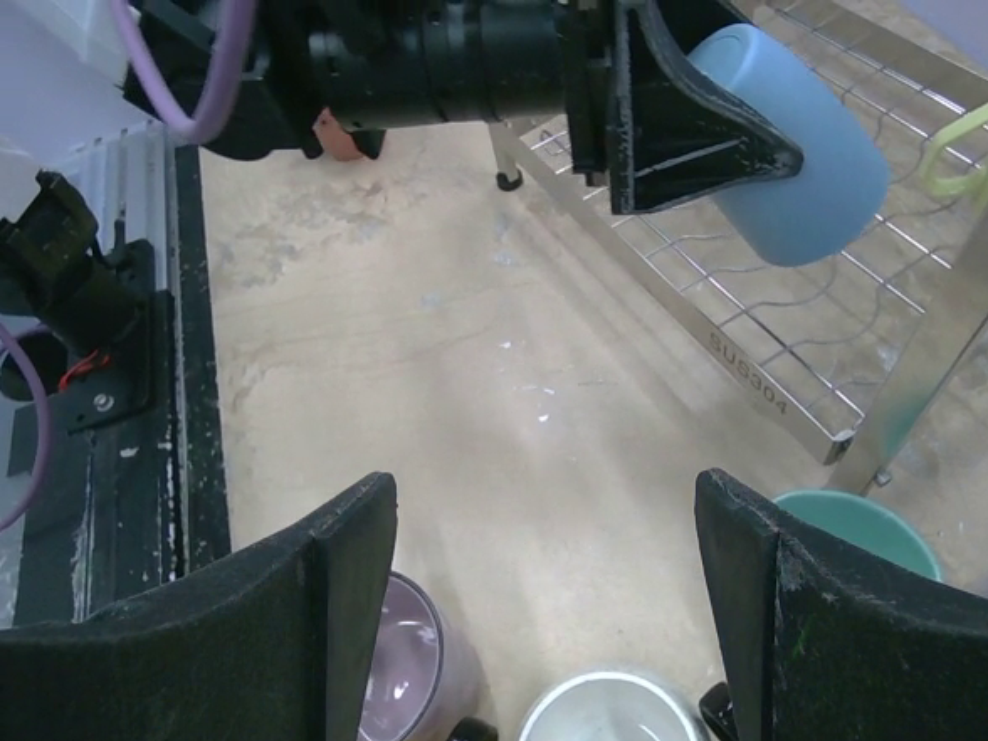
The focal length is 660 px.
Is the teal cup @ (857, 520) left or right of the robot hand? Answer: Horizontally, the teal cup @ (857, 520) is offset from the gripper to the right.
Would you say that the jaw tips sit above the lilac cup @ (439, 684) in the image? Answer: Yes.
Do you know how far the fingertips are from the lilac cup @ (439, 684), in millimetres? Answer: Measured from the fingertips, the lilac cup @ (439, 684) is 191 mm away.
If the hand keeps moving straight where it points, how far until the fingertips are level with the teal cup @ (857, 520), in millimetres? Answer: The teal cup @ (857, 520) lies ahead of the gripper tips, along the gripper axis, by 87 mm.
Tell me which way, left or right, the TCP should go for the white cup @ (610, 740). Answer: Compared with the jaws, the white cup @ (610, 740) is off to the right.
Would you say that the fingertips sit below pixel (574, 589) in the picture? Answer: No.
